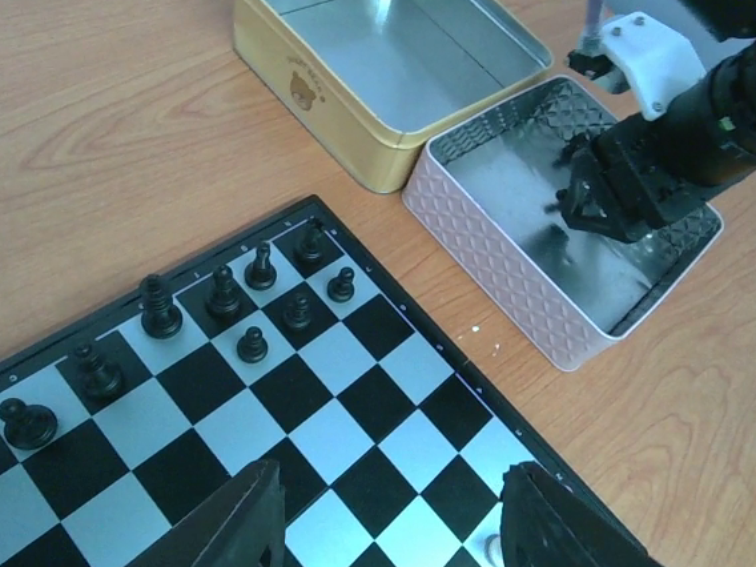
Q1. Would the gripper still be short of the board located at (300, 425) after advancing 90 millimetres in the direction it points?
A1. Yep.

Q2. side-to-side offset of the board located at (300, 425) from fingertips
(in millimeters)
A2. left 46

